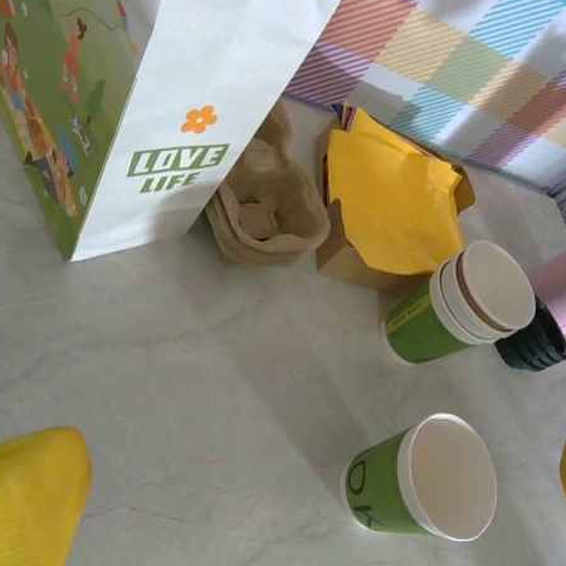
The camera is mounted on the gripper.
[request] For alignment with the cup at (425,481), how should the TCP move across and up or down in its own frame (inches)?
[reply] right 3.3 in; down 9.9 in
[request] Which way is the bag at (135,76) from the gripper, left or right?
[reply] left
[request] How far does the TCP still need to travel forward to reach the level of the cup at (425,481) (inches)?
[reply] about 8.1 in
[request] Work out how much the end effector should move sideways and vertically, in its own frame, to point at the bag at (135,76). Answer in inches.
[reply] left 3.8 in; up 1.9 in
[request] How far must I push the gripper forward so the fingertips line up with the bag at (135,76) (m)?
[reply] about 0.204 m
